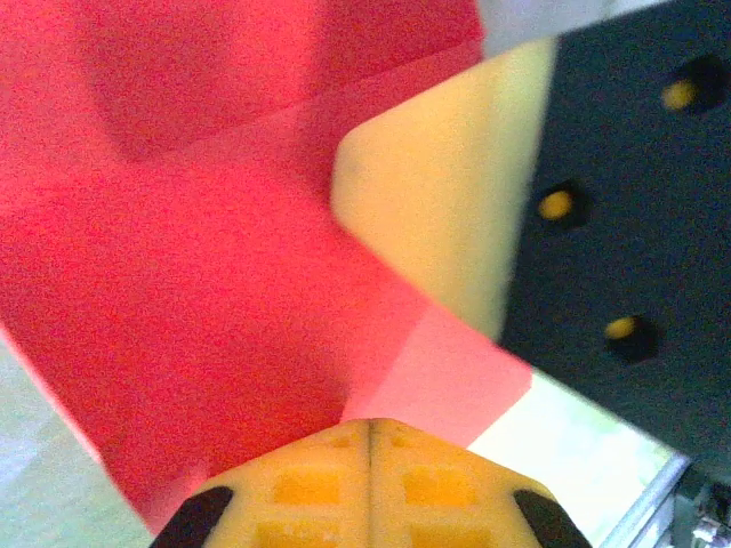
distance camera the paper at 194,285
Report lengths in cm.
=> 7.2 centimeters
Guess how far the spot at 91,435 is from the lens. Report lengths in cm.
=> 6.7 centimeters
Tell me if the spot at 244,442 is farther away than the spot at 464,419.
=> no
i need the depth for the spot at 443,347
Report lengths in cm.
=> 11.0 centimeters
